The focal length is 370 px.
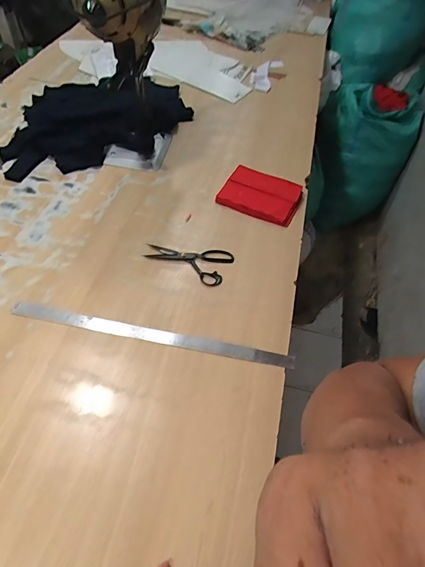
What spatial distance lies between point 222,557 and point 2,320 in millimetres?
623

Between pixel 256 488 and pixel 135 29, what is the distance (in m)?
1.05

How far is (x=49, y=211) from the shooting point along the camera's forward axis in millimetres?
1014

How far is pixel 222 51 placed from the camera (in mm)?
1955

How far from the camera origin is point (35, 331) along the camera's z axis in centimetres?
79.6

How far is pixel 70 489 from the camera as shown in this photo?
2.108 feet

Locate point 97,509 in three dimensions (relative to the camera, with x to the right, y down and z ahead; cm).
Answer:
(-19.2, 37.7, 62.6)

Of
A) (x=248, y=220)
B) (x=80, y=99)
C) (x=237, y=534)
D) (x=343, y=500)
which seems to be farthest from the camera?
(x=80, y=99)

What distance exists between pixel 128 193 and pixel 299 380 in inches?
40.64

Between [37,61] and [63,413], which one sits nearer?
[63,413]

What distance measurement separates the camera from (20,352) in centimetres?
77.1

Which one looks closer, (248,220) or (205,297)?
(205,297)

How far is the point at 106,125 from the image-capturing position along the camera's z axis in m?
1.23

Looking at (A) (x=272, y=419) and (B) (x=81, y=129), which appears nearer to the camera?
(A) (x=272, y=419)

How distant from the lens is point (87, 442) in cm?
68.9

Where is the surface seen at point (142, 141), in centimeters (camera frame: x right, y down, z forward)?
(-23.6, -48.0, 126.8)

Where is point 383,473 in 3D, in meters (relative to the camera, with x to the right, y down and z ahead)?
(0.038, 0.042, 0.083)

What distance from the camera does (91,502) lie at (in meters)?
0.63

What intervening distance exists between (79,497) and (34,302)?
16.41 inches

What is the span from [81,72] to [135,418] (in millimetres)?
1475

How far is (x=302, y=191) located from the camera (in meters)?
1.09

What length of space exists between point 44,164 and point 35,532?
958 mm

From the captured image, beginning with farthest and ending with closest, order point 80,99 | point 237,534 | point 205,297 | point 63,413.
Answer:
point 80,99 → point 205,297 → point 63,413 → point 237,534
